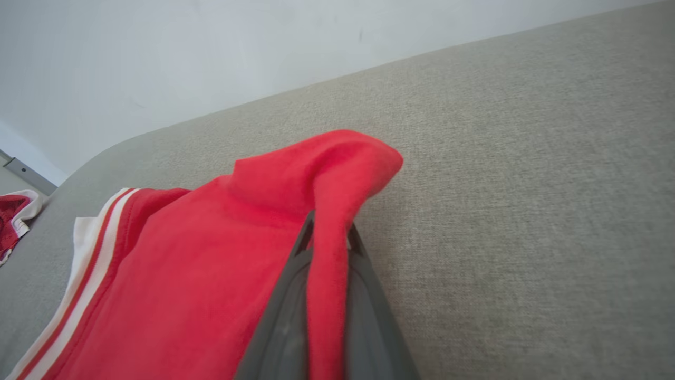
the spot at (239, 49) distance from viewpoint: 0.492 meters.
the spot at (190, 69) to the spot at (447, 333) straight line: 0.639 meters.
the spot at (190, 69) distance from viewpoint: 0.539 meters.
